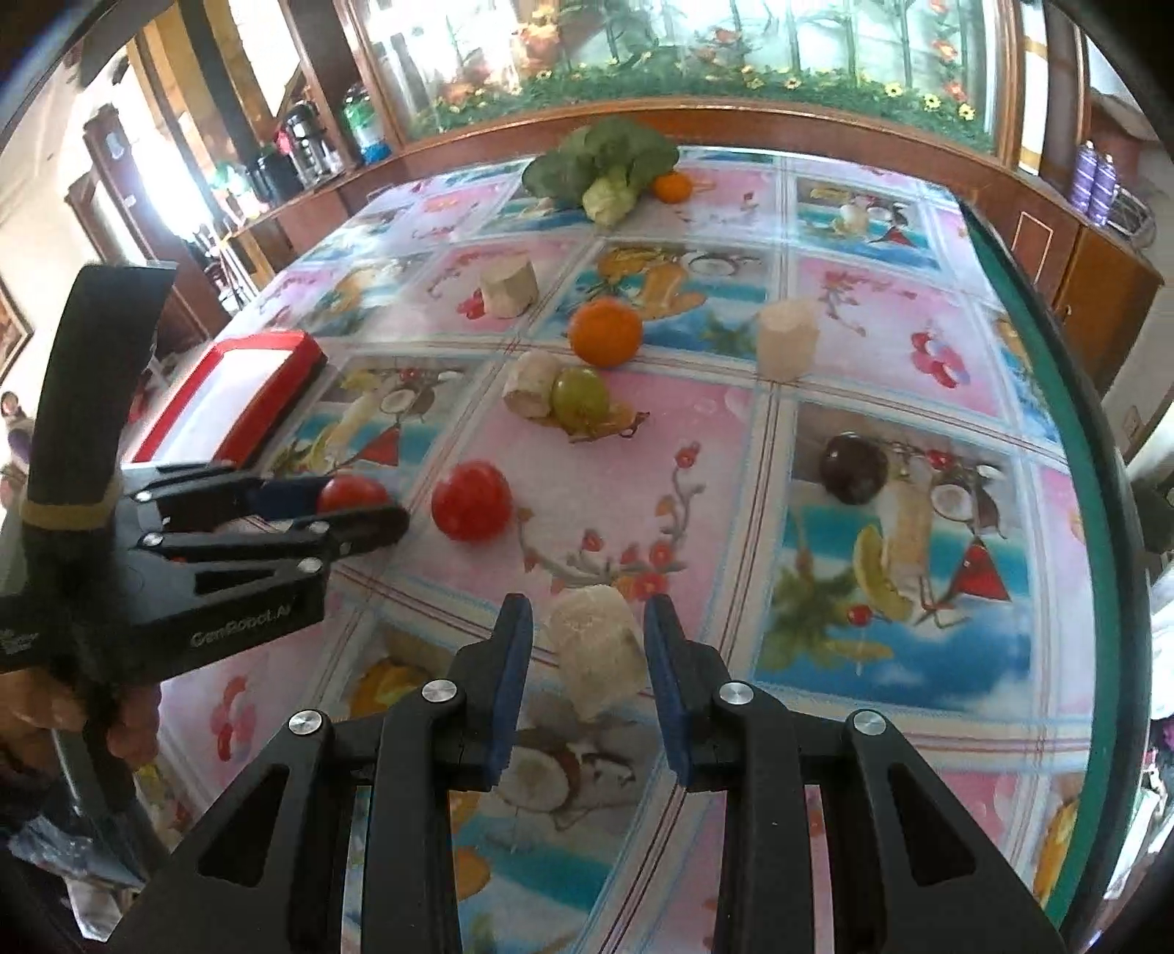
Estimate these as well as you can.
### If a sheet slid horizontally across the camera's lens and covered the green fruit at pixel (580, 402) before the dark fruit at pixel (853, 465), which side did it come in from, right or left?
Left

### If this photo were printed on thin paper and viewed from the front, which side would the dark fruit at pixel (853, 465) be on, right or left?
Right

